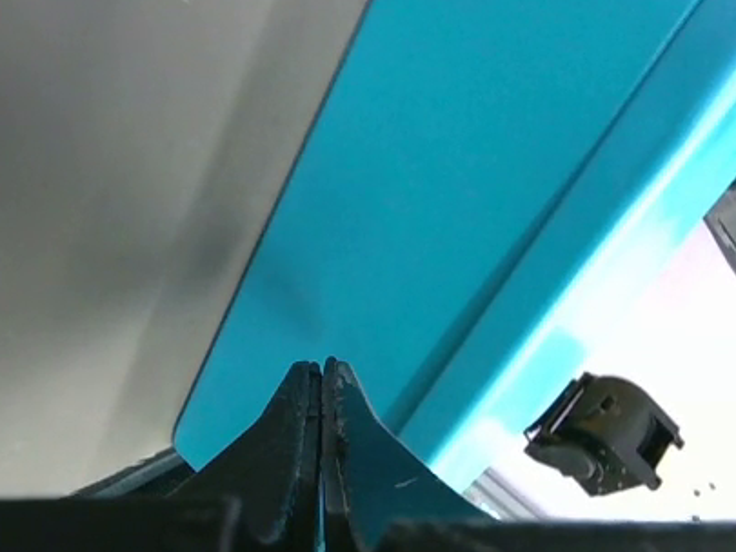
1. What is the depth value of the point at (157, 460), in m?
0.195 m.
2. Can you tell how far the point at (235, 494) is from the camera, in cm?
8.0 cm.
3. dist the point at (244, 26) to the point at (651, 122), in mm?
69 mm.
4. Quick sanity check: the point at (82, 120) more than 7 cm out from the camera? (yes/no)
Yes.
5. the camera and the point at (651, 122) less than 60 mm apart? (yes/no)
No.
